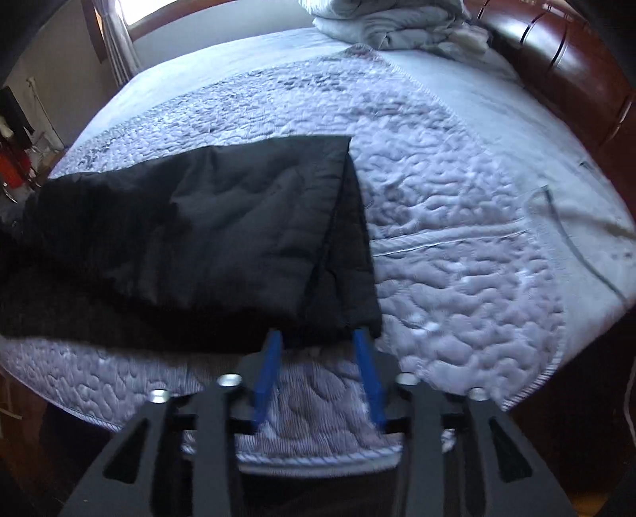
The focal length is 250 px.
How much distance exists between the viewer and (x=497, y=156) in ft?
0.76

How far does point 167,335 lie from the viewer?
6.44 inches

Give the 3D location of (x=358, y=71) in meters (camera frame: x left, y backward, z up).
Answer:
(-0.088, -0.393, 0.431)

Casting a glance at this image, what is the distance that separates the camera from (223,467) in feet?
0.13

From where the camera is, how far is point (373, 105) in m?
0.30

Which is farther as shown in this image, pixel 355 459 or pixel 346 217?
pixel 346 217

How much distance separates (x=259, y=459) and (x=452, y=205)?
266mm

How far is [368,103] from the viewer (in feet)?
1.00

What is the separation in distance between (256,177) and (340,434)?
8.46 inches

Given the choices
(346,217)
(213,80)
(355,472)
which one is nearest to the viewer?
(355,472)

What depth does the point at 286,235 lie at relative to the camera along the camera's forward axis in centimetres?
16.6

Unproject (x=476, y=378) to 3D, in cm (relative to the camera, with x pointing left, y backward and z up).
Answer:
(-10.9, -12.8, -7.5)

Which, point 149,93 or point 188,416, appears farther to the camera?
point 149,93

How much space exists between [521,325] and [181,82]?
40.98 inches

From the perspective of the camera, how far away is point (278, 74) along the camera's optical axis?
17.22 inches

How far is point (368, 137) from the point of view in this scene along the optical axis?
0.26 meters

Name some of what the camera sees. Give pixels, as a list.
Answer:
- folded grey duvet (397, 20)
- dark wooden headboard (557, 59)
- thin cable (574, 248)

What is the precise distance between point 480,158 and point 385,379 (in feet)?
0.96
